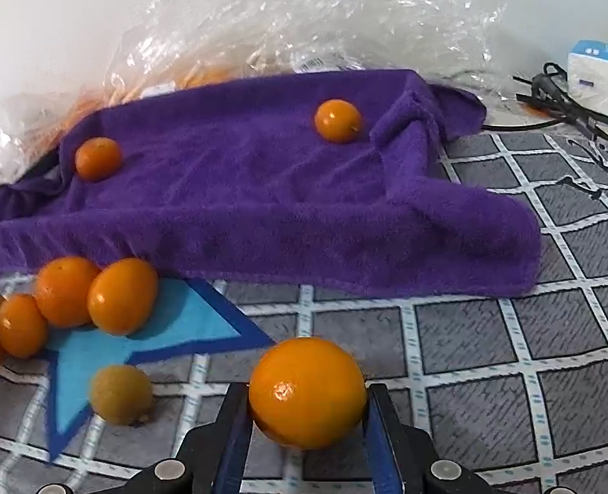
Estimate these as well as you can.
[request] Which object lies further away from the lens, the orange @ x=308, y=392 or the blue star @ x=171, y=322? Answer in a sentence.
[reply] I think the blue star.
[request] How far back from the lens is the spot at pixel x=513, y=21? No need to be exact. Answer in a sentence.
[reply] The camera is 39 cm from the spot at pixel x=513, y=21.
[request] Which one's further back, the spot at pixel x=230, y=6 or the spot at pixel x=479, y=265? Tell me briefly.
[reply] The spot at pixel x=230, y=6, I'd say.
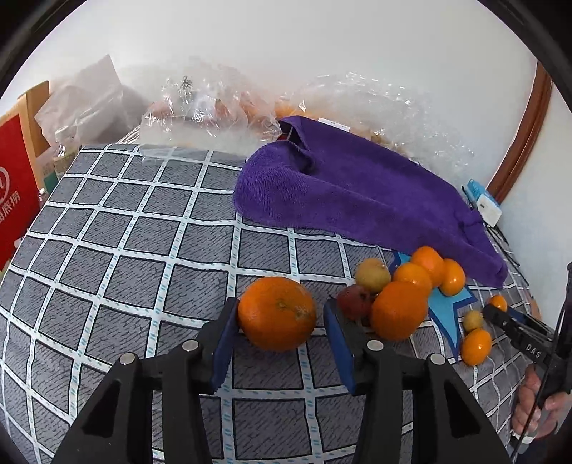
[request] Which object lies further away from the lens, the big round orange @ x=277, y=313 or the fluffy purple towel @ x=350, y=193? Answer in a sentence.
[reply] I think the fluffy purple towel.
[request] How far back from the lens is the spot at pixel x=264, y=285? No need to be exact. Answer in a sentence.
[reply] The camera is 11 cm from the spot at pixel x=264, y=285.
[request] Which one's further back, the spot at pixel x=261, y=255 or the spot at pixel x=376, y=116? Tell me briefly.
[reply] The spot at pixel x=376, y=116, I'd say.
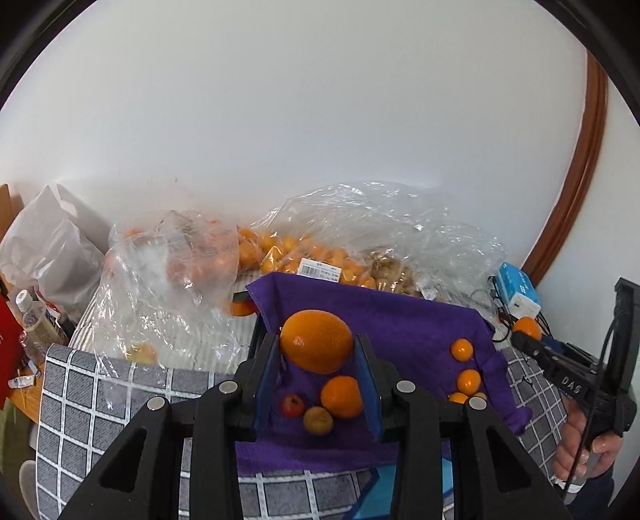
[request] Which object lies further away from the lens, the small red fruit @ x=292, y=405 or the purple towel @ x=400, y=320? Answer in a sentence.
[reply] I think the purple towel.
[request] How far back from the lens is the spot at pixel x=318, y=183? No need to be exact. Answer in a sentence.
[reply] The camera is 37 cm from the spot at pixel x=318, y=183.
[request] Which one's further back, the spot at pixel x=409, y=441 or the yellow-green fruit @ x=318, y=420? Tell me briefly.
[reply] The yellow-green fruit @ x=318, y=420, I'd say.
